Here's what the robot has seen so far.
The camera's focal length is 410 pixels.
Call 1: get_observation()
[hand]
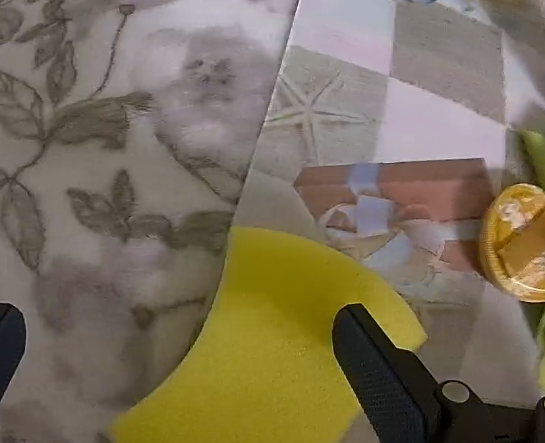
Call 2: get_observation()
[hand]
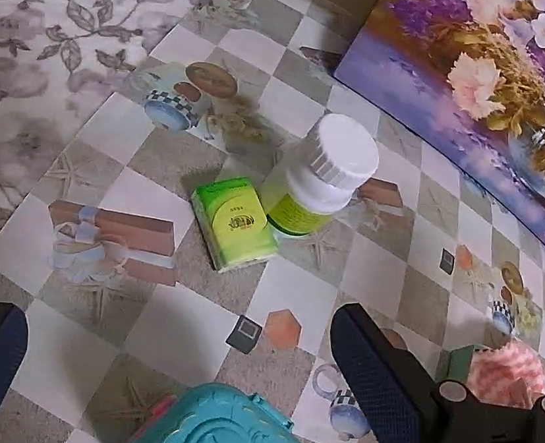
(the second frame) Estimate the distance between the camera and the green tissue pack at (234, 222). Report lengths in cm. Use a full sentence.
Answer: The camera's distance to the green tissue pack at (234, 222) comes out to 29 centimetres.
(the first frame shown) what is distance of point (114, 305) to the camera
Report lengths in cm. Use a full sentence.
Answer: The z-distance from the camera to point (114, 305) is 15 centimetres.
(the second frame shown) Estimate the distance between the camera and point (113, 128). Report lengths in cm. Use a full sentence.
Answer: The camera sees point (113, 128) at a depth of 30 centimetres.
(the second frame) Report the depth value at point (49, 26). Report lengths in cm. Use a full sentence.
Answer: Point (49, 26) sits 32 centimetres from the camera.
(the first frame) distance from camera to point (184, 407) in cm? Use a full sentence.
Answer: The depth at point (184, 407) is 13 centimetres.
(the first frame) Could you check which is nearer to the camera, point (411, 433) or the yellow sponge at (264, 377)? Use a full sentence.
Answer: In the depth comparison of point (411, 433) and the yellow sponge at (264, 377), the closer one is point (411, 433).
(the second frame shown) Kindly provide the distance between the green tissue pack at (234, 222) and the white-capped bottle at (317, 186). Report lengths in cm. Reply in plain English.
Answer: Straight-line distance, the green tissue pack at (234, 222) to the white-capped bottle at (317, 186): 7 centimetres.
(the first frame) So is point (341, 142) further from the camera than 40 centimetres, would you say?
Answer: no
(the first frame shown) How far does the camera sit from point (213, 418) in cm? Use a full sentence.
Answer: The image puts point (213, 418) at a depth of 13 centimetres.
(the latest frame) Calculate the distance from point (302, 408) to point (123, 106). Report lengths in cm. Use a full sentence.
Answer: The real-world distance between point (302, 408) and point (123, 106) is approximately 28 centimetres.
